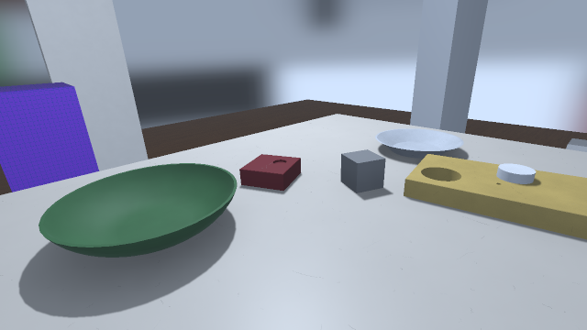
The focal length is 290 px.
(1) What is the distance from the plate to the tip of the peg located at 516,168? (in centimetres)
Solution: Around 1.1 cm
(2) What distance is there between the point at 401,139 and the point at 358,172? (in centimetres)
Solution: Around 23.8 cm
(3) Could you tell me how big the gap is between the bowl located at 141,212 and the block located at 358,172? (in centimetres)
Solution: Around 14.4 cm
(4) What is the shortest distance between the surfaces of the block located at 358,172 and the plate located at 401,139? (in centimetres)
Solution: Around 8.5 cm
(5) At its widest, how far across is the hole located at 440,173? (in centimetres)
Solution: Around 4.5 cm
